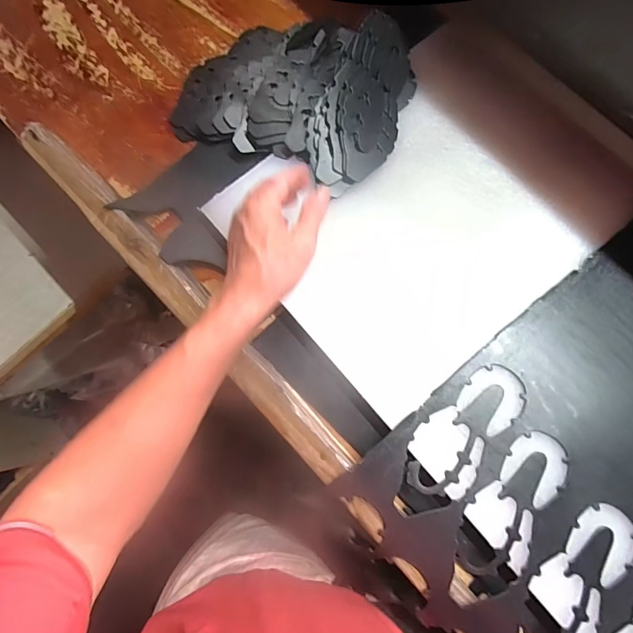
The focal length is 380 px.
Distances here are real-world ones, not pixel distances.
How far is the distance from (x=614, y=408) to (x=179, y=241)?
19.42 inches

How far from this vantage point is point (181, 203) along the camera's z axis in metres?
0.440

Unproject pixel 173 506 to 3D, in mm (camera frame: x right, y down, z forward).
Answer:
(-233, 310, 622)

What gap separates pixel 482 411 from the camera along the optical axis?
0.388 m

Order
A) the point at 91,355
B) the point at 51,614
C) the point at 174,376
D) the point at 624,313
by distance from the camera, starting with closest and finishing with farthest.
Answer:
the point at 51,614 < the point at 174,376 < the point at 624,313 < the point at 91,355

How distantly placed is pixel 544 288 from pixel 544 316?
3.2 cm

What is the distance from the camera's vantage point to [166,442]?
299 millimetres

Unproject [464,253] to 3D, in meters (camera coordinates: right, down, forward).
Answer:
(0.168, -0.072, 0.436)

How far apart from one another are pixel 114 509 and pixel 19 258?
1.753 feet

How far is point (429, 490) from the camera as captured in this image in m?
0.378

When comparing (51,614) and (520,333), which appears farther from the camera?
(520,333)

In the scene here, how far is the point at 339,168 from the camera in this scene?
42.0 centimetres

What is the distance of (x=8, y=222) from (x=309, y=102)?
0.556 m

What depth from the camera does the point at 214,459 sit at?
66.7 cm

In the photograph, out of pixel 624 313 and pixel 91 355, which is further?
pixel 91 355

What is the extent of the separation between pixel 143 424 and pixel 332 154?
324 mm

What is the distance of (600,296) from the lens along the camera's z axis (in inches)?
16.15

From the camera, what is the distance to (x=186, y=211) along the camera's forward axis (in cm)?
43.9

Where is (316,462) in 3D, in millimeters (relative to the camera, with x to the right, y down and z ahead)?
(0, 146, 383)

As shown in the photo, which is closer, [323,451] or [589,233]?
[323,451]

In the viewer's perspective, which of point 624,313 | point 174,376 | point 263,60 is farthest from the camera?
point 263,60

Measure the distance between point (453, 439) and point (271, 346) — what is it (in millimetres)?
211

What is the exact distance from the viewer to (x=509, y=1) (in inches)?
15.50
